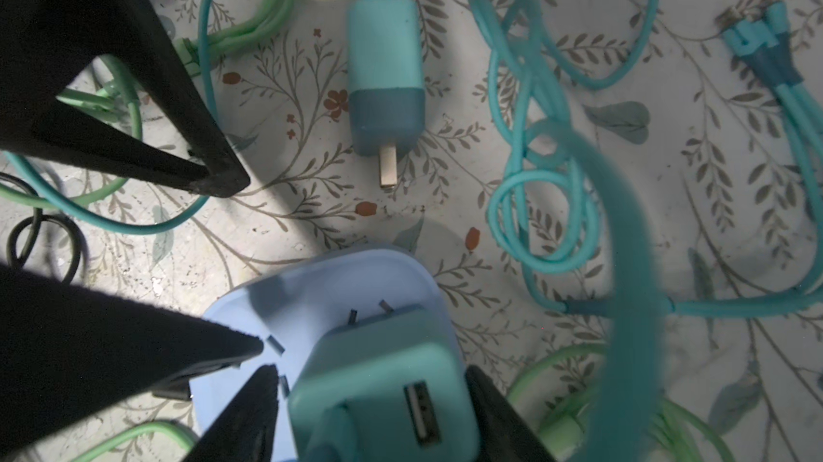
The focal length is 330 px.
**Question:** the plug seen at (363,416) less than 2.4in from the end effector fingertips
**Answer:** Yes

